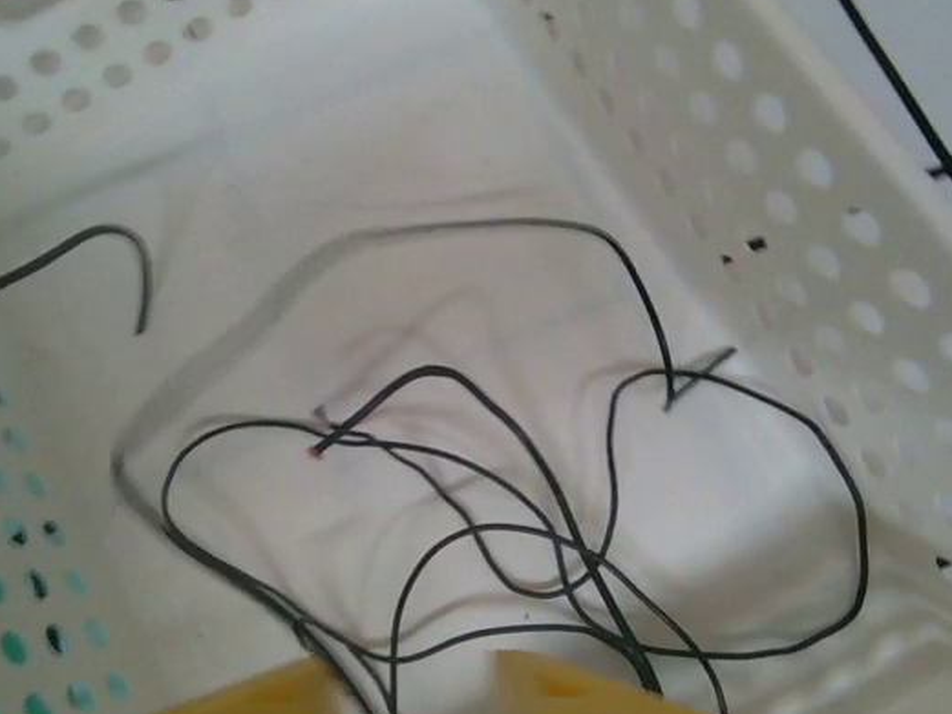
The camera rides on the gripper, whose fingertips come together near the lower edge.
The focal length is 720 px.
**Question:** Please tell me the depth of the white basket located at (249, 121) as seen from the camera. I need it in centimeters. Answer in JSON.
**Answer:** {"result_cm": 23.5}

**Question:** How far left or right should I steer the arm to line up with the white basket? I need it in centimeters. Answer in JSON. Count right as positive.
**Answer:** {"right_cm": -5.3}

**Question:** What vertical offset, in the gripper frame, lies between the white basket and the gripper's approach axis? I need it in centimeters. Answer in JSON. Count down as positive.
**Answer:** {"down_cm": -5.7}

